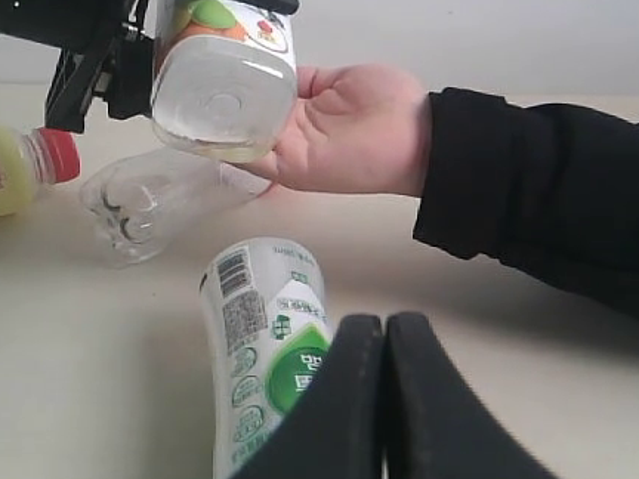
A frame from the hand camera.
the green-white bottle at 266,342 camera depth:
32 cm
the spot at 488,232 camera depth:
35 cm
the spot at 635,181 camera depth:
33 cm
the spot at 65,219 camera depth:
51 cm
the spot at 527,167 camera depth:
34 cm
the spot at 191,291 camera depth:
44 cm
